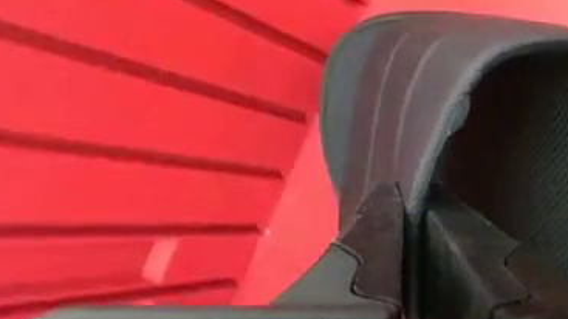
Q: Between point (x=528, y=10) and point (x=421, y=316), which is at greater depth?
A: Point (x=528, y=10)
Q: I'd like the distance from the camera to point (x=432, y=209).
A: 0.087 m
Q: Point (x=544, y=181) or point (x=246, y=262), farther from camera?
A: Point (x=246, y=262)
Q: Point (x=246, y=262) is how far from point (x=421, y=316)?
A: 0.180 m
